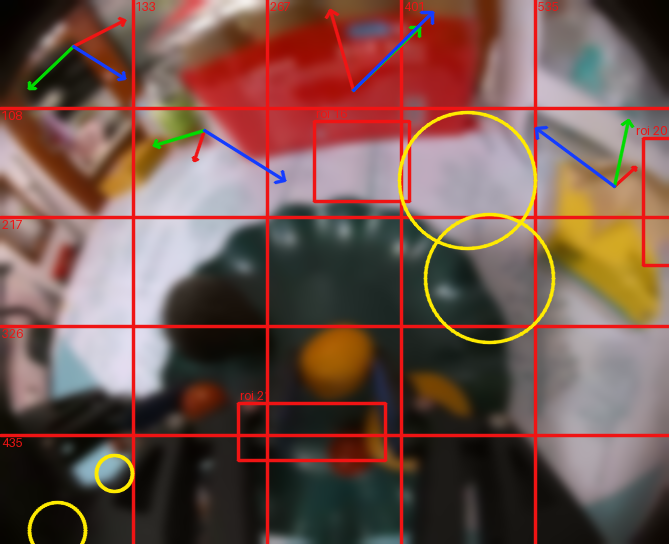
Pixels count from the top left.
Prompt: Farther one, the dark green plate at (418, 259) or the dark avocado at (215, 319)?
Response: The dark green plate.

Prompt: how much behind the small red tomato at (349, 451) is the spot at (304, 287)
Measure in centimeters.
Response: Roughly 6.7 cm.

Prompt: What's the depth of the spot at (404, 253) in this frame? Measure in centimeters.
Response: Roughly 16.8 cm.

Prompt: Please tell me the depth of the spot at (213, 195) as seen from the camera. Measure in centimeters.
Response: Roughly 26.9 cm.

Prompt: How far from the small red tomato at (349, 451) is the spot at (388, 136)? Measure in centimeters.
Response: Roughly 28.2 cm.

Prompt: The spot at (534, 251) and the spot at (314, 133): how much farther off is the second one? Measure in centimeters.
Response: Roughly 7.7 cm.

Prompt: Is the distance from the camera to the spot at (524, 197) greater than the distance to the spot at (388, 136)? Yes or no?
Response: No.

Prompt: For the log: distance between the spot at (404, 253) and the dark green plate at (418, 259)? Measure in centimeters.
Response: Roughly 1.1 cm.

